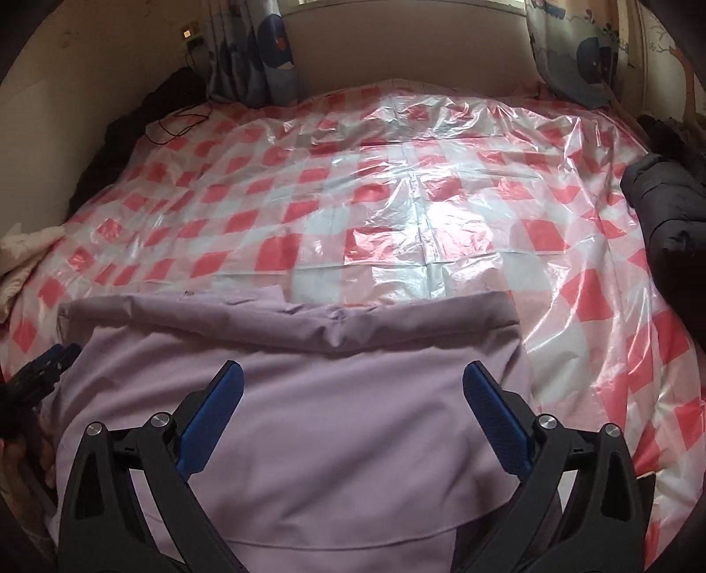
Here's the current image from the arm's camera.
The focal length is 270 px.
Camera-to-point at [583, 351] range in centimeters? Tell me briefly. About 16.4 cm.
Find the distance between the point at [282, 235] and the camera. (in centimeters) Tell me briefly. The point at [282, 235] sits about 34.5 cm away.
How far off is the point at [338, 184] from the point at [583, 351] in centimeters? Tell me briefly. It's about 41.2 cm.
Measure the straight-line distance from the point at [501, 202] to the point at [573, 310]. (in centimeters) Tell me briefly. Around 19.3 cm.
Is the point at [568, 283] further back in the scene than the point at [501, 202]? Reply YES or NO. NO
